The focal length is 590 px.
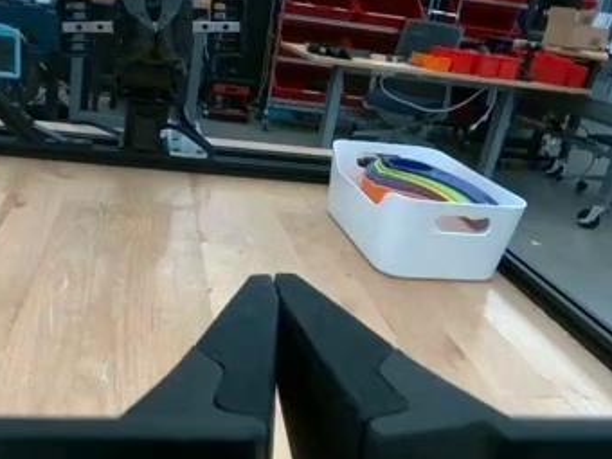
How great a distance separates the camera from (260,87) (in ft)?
12.93

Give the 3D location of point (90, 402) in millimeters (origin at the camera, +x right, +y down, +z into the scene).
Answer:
(-122, 98, 322)

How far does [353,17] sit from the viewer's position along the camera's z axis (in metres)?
3.74

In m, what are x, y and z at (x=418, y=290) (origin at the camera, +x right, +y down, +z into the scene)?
(0.096, 0.053, 0.542)

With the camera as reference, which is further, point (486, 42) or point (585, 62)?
point (486, 42)

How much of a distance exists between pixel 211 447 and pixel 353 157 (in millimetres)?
654

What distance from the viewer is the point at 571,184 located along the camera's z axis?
170.28 inches

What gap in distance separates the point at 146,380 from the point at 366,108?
3.64 metres

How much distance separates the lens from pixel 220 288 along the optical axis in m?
0.47

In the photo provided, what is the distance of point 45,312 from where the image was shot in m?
0.39

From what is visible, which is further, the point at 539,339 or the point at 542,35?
the point at 542,35

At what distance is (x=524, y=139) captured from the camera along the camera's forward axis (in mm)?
4289

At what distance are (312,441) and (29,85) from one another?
2.79 metres

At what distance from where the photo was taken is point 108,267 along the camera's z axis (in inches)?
18.28

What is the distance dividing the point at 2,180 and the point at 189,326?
12.74 inches

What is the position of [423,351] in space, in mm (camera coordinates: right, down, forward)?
(83, 88, 448)

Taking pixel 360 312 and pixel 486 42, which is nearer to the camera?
pixel 360 312

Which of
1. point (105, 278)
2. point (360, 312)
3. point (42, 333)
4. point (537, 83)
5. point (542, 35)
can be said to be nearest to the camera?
point (42, 333)

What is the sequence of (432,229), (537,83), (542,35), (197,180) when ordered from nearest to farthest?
(432,229)
(197,180)
(537,83)
(542,35)

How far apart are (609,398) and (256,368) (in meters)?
0.44

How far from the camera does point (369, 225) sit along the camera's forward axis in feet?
1.85

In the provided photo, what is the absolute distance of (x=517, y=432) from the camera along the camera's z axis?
0.126 ft

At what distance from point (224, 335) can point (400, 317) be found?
0.42 m
